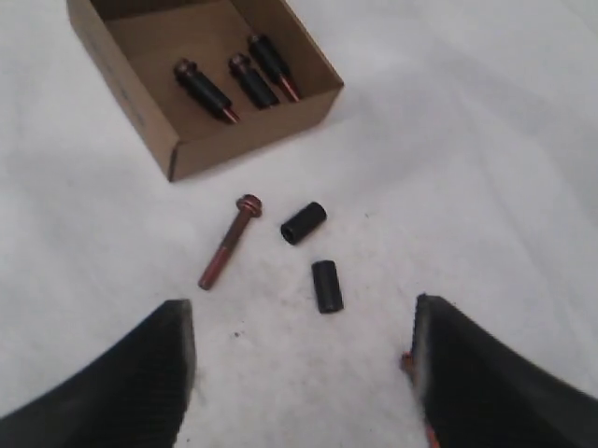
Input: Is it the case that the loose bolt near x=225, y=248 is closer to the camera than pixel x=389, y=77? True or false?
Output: true
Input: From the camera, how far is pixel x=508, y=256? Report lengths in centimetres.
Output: 39.6 centimetres
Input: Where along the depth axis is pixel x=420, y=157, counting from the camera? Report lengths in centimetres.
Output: 41.3 centimetres
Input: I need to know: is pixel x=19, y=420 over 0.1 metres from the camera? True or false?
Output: false
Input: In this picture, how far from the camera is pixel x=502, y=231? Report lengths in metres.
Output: 0.405 metres
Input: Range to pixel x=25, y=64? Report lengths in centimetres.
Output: 32.4 centimetres
